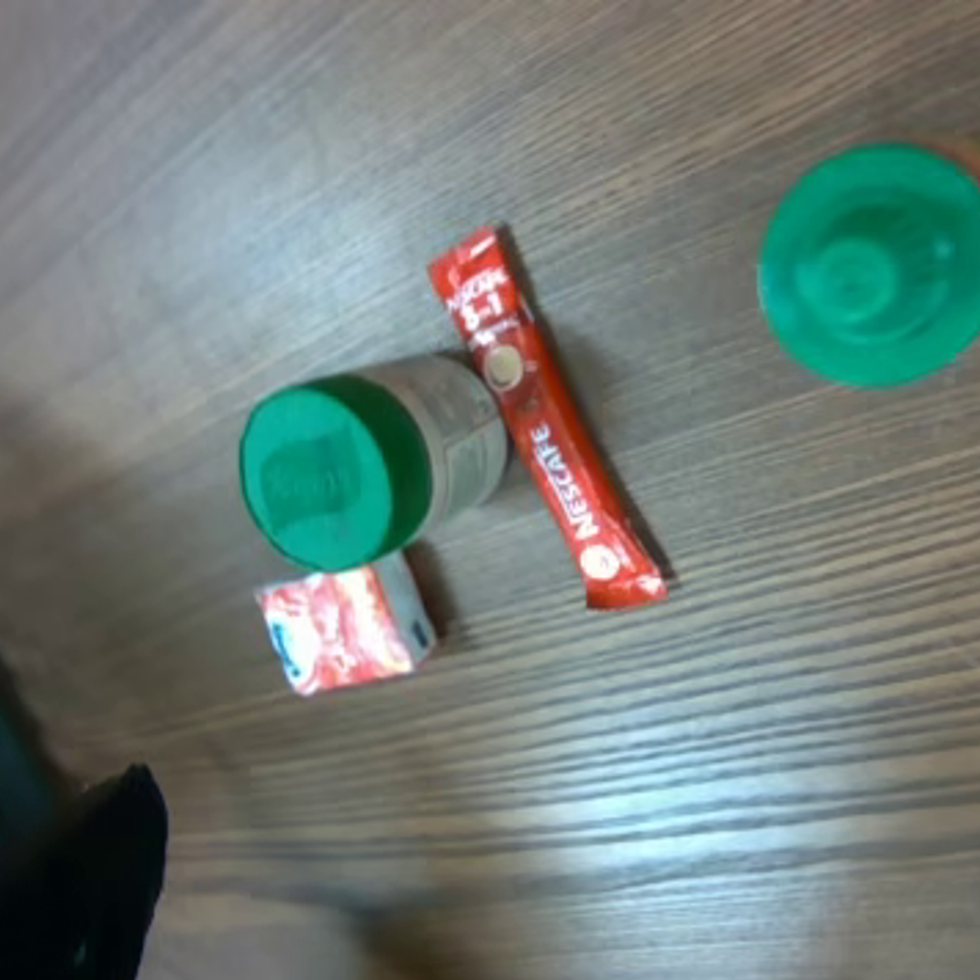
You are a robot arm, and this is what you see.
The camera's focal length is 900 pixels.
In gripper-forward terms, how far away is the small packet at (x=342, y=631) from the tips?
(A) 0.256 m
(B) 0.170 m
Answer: (A) 0.256 m
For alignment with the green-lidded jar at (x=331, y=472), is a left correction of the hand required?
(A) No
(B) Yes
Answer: (B) Yes
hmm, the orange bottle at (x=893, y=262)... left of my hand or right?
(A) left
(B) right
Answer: (B) right
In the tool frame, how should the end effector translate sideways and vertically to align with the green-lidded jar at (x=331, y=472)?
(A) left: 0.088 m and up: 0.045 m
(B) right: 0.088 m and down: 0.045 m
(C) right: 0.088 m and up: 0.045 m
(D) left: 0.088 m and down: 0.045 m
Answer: (D) left: 0.088 m and down: 0.045 m
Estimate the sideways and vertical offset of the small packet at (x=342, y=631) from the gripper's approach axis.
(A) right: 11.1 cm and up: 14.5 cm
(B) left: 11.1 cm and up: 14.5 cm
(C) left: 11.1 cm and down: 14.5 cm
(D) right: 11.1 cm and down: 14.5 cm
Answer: (C) left: 11.1 cm and down: 14.5 cm
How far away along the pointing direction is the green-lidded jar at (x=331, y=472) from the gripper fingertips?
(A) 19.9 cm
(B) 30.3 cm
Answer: (A) 19.9 cm
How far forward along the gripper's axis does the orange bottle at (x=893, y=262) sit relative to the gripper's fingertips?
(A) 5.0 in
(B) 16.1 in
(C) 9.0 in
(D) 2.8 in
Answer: (D) 2.8 in
